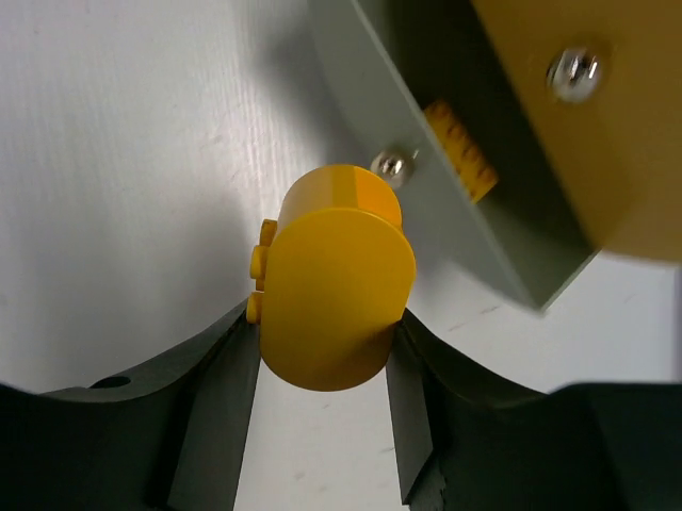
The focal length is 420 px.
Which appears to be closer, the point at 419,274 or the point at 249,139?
the point at 249,139

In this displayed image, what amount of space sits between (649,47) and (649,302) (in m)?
0.339

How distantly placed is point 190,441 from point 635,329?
1.467 ft

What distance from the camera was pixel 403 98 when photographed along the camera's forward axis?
186mm

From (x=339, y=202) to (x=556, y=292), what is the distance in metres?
0.173

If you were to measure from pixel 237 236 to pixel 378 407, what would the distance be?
0.160 metres

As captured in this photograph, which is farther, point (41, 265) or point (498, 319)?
point (498, 319)

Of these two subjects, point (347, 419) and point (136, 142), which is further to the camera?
point (347, 419)

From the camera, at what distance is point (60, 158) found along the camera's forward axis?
0.721 ft

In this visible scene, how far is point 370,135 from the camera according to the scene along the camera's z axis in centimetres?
24.2

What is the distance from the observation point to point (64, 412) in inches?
1.71

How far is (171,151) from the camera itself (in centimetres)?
23.9

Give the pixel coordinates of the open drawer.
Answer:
(368, 80)

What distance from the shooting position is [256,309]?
119 millimetres

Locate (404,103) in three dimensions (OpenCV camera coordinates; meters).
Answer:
(0.029, -0.072, 0.189)

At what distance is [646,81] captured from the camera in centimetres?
15.2

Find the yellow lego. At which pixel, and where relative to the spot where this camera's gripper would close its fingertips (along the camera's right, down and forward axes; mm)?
(333, 282), offset (4, -11, -37)

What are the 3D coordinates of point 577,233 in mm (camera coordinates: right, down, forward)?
(135, -16, 237)

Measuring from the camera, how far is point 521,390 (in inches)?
2.86
